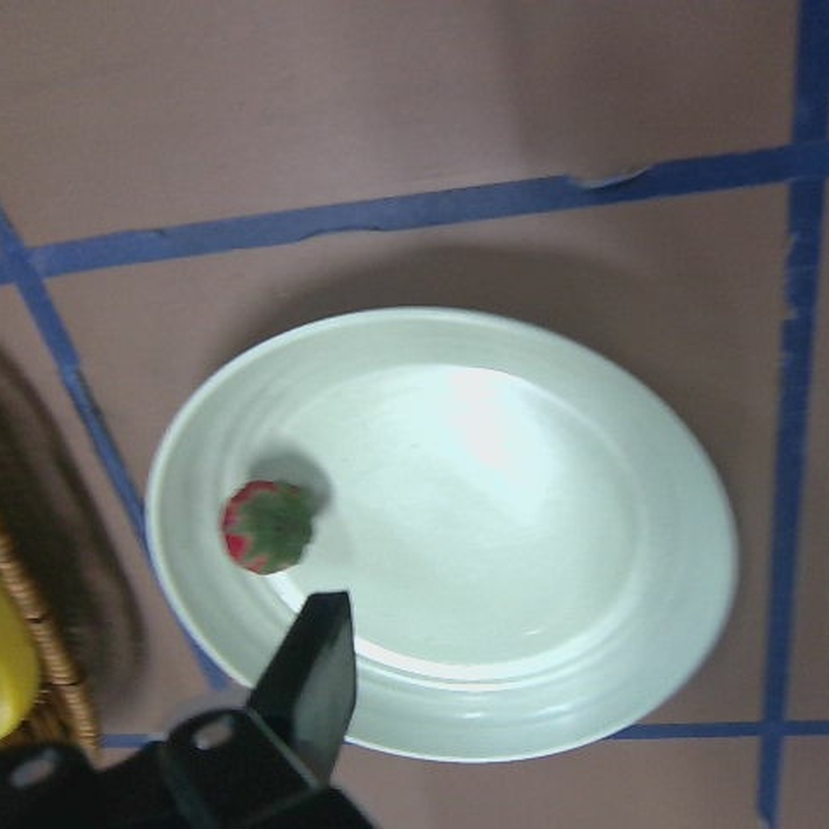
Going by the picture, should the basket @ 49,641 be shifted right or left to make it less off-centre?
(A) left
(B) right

B

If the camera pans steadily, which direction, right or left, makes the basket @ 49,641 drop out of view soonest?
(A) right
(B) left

A

